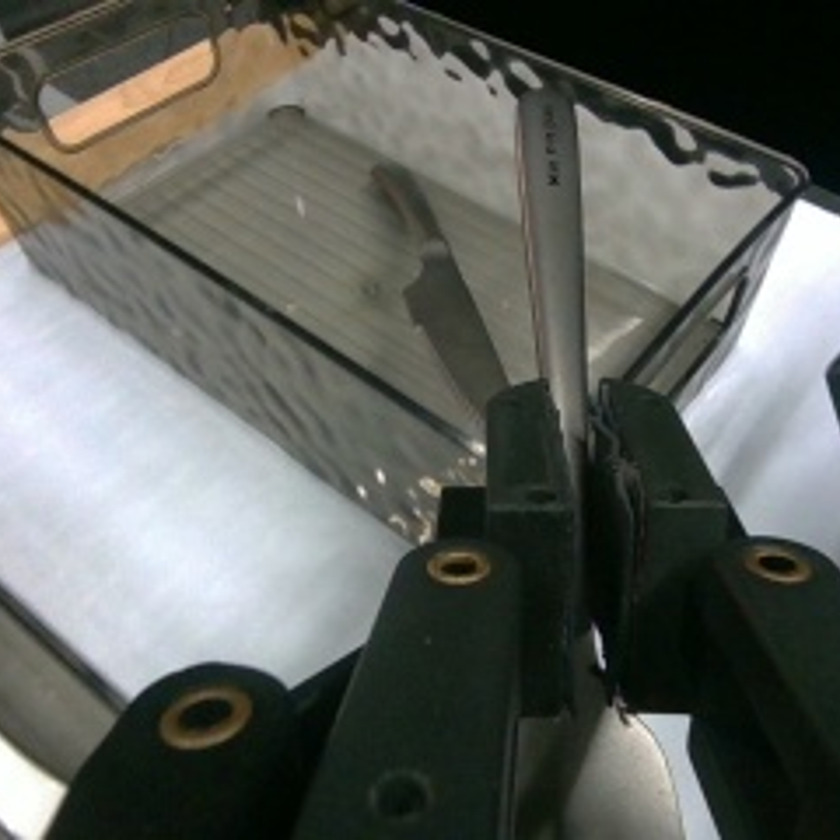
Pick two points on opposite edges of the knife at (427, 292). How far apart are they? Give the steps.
True size ~ 2.3 cm
Edge pixels: (408, 301), (459, 278)
Size in the image = sqrt((459 - 408)**2 + (301 - 278)**2) = 56 px
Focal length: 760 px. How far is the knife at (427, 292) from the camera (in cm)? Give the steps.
Distance = focal length * true size / size in the image = 760 * 2.3 / 56 = 31.2 cm
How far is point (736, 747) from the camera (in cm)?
6.7
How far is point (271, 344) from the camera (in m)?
0.208
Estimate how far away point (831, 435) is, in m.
0.274
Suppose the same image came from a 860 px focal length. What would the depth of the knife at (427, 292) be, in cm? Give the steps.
Distance = focal length * true size / size in the image = 860 * 2.3 / 56 = 35.3 cm
